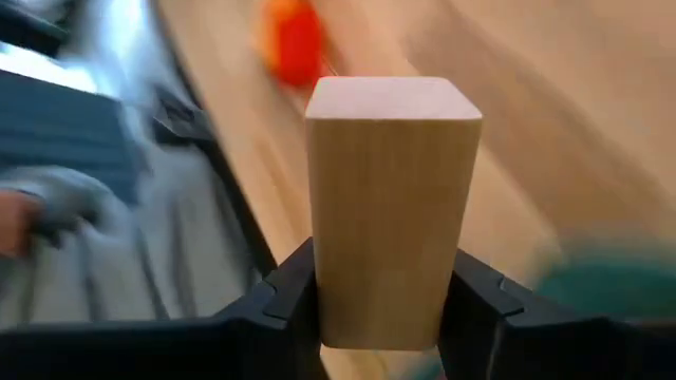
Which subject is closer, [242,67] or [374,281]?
[374,281]

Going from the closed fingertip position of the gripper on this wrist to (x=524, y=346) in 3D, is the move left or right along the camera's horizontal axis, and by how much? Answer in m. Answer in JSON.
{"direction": "right", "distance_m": 0.017}

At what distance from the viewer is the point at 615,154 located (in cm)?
16.2

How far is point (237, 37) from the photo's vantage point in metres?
0.338

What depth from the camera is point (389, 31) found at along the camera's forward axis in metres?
0.237

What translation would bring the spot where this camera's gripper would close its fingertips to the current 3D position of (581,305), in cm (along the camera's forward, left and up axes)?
(5.6, -10.3, -3.7)

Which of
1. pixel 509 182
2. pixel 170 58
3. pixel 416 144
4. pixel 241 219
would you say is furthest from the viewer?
pixel 170 58

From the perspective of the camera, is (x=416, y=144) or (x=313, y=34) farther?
(x=313, y=34)

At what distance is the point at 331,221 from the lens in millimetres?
70

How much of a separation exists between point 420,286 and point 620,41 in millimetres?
169

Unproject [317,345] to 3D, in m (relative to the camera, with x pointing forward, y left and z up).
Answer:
(0.087, 0.007, -0.039)

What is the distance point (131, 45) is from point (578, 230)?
1.881 feet

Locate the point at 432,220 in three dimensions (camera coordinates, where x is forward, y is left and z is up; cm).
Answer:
(6.9, -1.7, -0.6)

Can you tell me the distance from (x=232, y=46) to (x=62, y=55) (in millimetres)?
495

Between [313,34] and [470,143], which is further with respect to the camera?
[313,34]

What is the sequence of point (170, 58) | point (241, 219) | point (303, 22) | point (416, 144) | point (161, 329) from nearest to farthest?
point (161, 329), point (416, 144), point (303, 22), point (241, 219), point (170, 58)

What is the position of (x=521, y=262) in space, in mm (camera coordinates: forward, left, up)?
(184, -94, -38)

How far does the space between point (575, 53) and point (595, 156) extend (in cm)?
5.3

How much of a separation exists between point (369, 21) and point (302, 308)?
230mm

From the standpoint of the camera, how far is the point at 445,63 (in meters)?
0.212

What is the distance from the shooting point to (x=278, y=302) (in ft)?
0.214

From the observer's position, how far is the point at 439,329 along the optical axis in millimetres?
84

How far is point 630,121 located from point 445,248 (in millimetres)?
148

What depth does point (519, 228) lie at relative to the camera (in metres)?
0.185

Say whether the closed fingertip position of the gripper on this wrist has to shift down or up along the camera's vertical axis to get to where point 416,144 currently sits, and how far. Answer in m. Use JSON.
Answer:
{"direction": "up", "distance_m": 0.027}

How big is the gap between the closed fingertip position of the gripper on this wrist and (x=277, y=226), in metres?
0.199

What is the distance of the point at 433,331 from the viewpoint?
8.3 cm
